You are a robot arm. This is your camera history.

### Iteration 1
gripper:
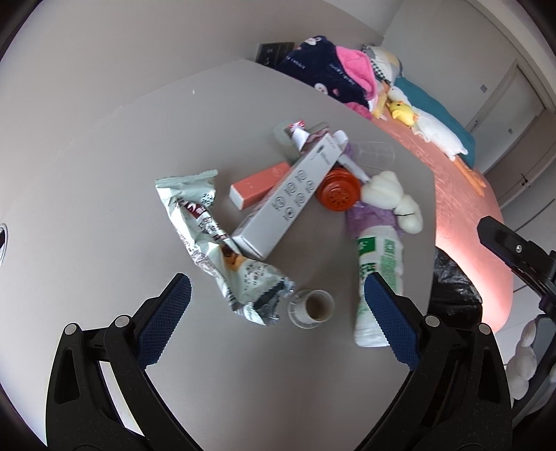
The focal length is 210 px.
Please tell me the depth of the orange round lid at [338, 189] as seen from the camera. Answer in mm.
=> 193 millimetres

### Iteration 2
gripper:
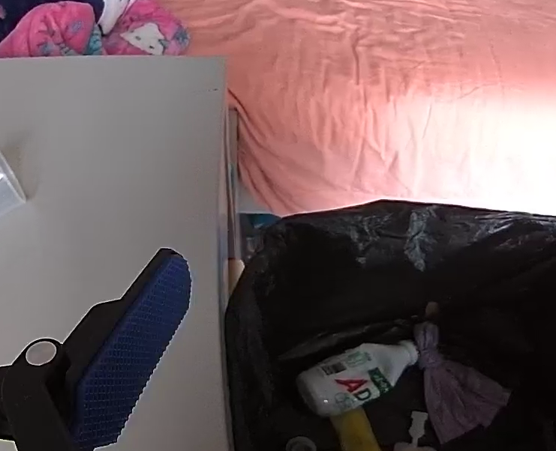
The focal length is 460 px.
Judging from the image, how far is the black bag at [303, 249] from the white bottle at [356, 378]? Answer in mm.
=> 176 millimetres
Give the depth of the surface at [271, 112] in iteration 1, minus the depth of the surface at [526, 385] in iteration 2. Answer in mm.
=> -180 millimetres
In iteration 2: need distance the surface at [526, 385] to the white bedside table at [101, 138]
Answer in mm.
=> 499 millimetres
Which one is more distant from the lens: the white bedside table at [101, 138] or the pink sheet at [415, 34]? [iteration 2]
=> the pink sheet
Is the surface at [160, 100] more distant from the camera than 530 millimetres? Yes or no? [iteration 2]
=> no
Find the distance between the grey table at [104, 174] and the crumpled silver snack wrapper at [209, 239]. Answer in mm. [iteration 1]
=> 146 millimetres
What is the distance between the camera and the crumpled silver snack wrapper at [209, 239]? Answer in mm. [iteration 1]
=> 154 millimetres
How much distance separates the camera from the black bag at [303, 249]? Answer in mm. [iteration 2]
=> 383 millimetres
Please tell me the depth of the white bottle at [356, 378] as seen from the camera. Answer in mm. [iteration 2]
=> 467 millimetres
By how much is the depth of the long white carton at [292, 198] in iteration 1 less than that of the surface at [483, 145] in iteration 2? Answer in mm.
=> 665 millimetres
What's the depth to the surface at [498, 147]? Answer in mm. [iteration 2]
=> 836 millimetres
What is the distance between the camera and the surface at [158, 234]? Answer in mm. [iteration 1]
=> 158 millimetres
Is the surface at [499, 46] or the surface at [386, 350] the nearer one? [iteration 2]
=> the surface at [386, 350]
